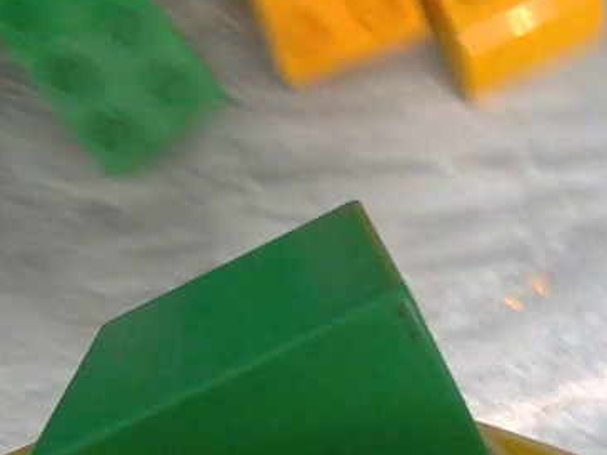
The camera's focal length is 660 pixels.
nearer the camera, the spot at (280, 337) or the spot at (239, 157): spot at (280, 337)
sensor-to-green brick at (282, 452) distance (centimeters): 6.3
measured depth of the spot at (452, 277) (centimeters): 16.1
